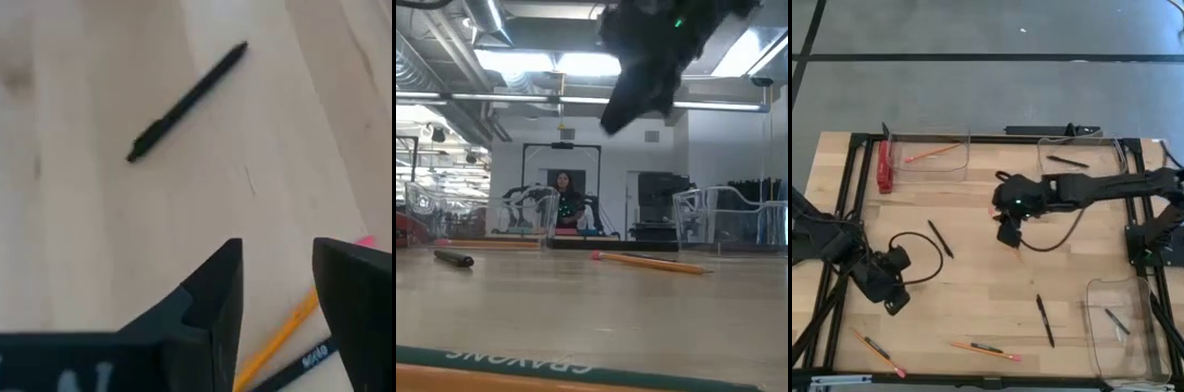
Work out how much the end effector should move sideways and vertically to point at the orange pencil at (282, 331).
12 millimetres to the right and 114 millimetres down

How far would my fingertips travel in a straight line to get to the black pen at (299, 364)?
~154 millimetres

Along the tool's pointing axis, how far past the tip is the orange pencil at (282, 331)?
~93 millimetres

